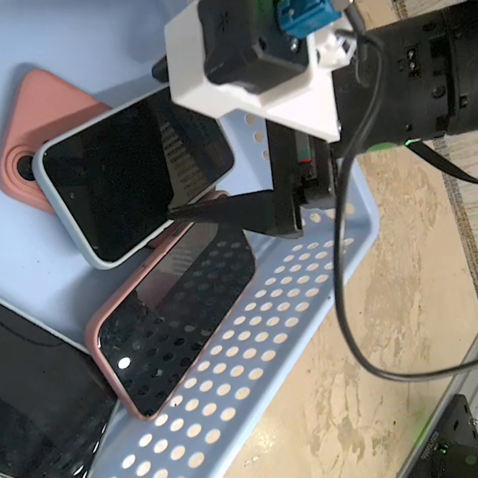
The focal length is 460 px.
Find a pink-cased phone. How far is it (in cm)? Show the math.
Location: (53, 108)
Edge pixels: (10, 196), (71, 84)
Span in pixels = √((71 − 10)² + (196 − 84)²) = 128 px
Actual span ≈ 7.4 cm
Depth = focal length × actual span / span in pixels = 460 × 7.4 / 128 = 26.6 cm
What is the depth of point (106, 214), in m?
0.27
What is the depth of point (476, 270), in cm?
66.0
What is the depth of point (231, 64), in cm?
15.5
